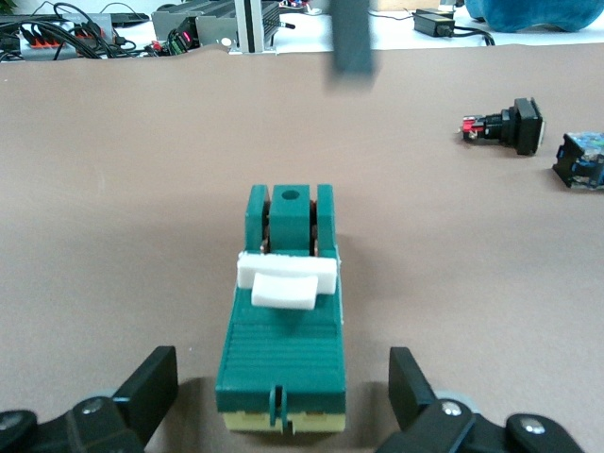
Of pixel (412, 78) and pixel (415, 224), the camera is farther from pixel (412, 78).
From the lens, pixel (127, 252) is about 220 millimetres away.
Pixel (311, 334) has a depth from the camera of 132 millimetres.
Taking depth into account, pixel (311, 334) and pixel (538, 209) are 199 millimetres apart.
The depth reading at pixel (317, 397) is 117 millimetres.
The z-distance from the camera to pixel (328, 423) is 124 millimetres.
